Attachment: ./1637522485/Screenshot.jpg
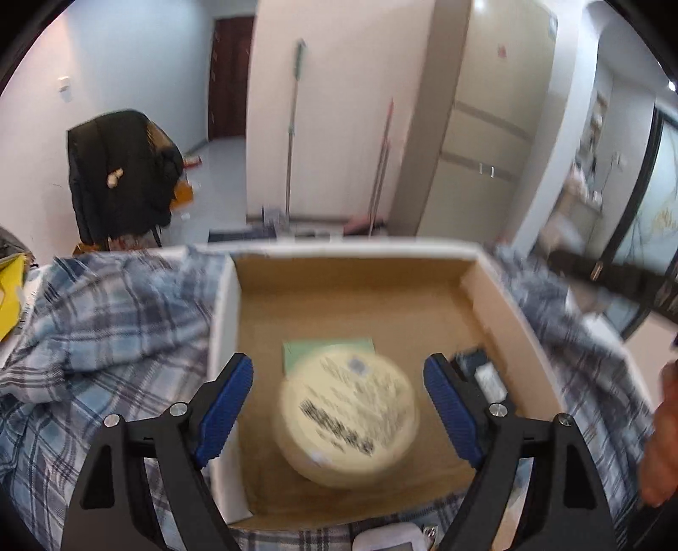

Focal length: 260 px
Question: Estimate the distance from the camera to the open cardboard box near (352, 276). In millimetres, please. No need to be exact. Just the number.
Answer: 227

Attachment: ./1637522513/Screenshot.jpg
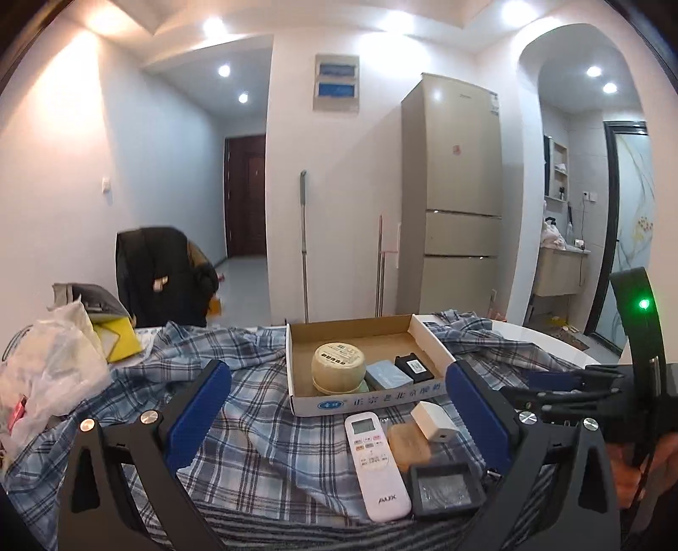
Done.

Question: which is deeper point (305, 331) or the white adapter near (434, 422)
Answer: point (305, 331)

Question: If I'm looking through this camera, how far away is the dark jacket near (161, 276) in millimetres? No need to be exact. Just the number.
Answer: 1230

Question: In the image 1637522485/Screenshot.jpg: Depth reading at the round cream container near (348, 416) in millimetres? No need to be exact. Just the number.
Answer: 102

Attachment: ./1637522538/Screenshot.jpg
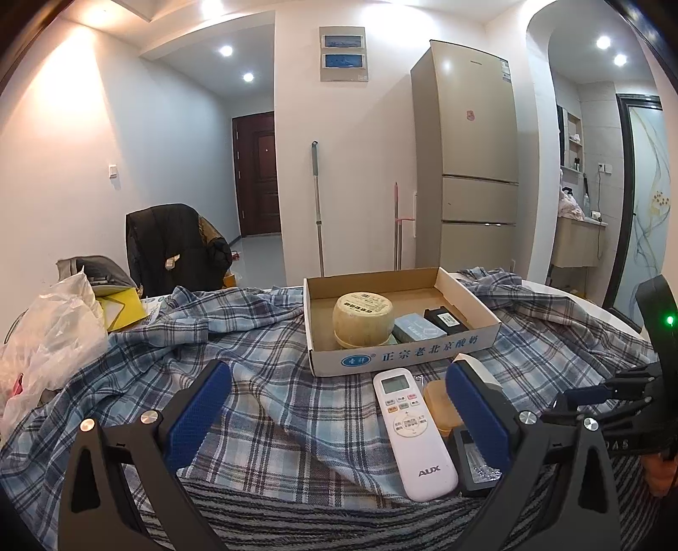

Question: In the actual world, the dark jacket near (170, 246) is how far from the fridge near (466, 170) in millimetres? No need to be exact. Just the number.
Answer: 1663

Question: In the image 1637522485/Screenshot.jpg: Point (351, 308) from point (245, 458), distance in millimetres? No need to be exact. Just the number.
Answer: 145

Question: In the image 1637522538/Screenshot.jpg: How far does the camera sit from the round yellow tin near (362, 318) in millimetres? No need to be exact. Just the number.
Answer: 272

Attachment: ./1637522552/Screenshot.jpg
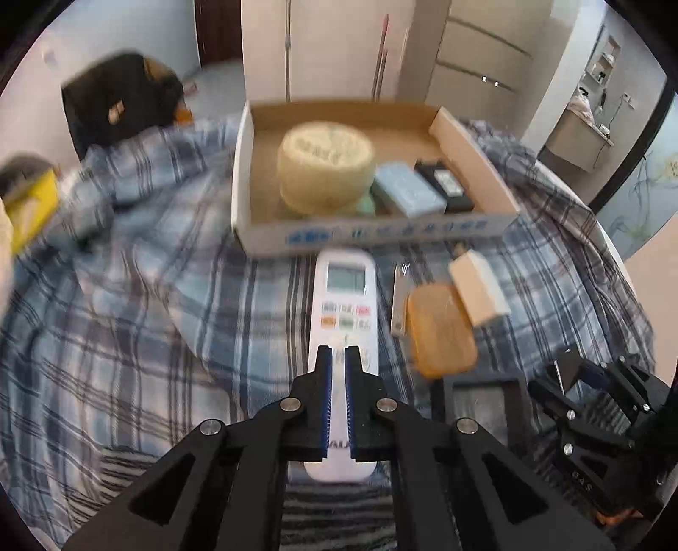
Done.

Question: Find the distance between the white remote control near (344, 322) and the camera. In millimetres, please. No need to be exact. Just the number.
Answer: 157

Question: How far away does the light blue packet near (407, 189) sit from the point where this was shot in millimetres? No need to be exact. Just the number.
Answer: 206

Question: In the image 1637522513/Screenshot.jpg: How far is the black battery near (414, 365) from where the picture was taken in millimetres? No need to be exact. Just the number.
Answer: 376

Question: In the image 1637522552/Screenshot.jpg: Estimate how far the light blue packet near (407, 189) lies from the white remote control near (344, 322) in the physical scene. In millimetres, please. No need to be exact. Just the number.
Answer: 128

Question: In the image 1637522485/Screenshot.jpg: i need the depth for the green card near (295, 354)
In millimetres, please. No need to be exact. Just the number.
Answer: 181

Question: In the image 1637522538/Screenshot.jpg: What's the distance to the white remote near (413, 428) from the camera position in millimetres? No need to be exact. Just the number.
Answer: 185

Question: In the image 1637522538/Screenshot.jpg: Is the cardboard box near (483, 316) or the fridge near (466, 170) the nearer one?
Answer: cardboard box

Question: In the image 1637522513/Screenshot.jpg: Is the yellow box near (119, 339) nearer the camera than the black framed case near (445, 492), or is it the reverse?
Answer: black framed case

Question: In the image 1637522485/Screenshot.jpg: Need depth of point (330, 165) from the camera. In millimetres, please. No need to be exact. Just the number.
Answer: 1423

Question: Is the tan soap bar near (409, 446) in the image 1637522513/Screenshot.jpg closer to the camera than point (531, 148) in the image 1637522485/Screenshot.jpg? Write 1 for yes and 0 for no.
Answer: 1

